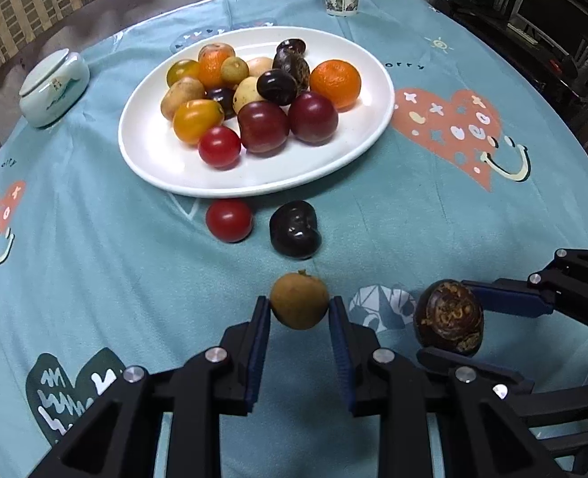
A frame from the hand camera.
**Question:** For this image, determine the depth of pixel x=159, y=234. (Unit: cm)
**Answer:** 19.0 centimetres

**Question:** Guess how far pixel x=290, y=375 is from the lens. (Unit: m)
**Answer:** 0.150 metres

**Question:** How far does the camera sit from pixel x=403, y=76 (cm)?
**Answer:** 26.0 centimetres

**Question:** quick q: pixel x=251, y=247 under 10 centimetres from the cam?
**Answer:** No

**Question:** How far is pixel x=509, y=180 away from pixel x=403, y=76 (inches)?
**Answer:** 6.5 inches

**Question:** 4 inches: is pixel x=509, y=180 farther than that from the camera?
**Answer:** Yes

